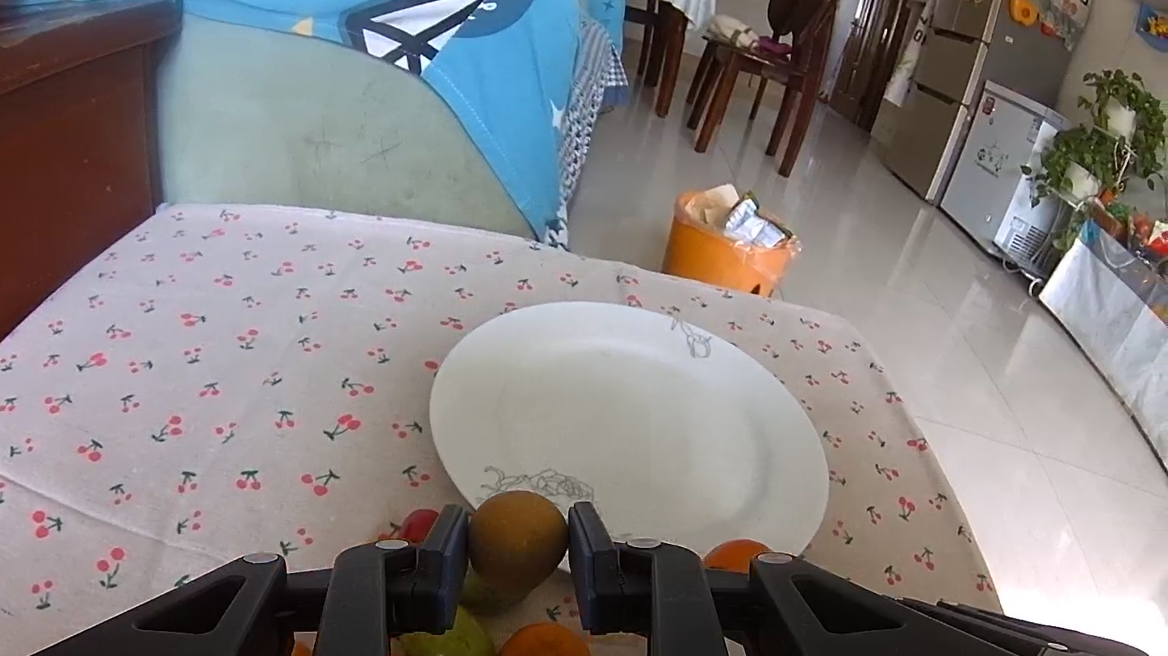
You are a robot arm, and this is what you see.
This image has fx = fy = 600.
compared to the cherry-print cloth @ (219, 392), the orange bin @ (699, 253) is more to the right in this shot.
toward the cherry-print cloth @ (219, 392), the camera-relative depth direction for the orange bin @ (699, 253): closer
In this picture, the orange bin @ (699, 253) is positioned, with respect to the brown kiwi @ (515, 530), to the right.
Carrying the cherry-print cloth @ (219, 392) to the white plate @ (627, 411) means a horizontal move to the right in the frame.
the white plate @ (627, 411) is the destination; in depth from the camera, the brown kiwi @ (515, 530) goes farther
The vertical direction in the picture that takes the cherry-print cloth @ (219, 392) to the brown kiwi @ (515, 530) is down.
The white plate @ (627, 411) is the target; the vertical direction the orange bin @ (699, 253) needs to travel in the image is down.
